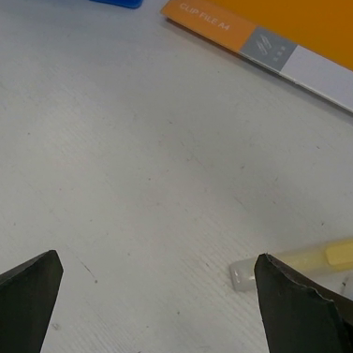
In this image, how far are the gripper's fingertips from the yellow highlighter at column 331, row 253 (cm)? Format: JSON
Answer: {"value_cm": 18.5}
